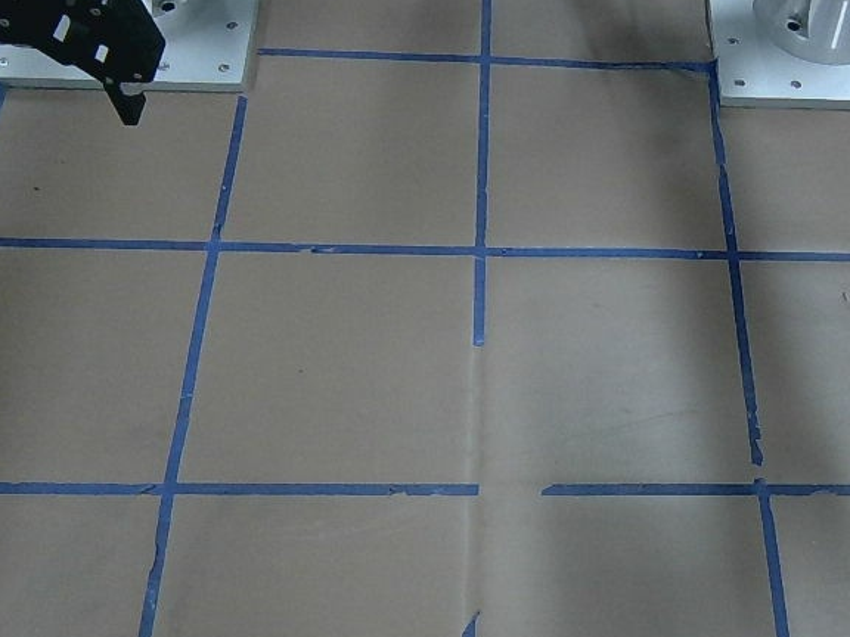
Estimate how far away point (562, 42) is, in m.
1.110
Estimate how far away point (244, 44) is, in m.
1.077
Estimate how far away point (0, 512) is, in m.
0.826
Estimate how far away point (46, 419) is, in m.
0.866
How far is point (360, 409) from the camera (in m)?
0.881
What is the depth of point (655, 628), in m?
0.802
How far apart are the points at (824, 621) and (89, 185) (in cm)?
77.6
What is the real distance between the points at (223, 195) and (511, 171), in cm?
27.9
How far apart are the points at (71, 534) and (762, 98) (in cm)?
77.4
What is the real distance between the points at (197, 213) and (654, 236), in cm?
43.7
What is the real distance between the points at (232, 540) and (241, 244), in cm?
28.6
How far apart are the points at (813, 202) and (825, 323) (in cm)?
14.1
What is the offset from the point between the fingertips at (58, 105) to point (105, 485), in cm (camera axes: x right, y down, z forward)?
-7.4, 25.9, 23.0
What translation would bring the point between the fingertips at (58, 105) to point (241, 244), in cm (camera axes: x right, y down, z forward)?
0.0, 5.0, 35.2
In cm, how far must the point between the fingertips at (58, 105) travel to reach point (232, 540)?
37.4
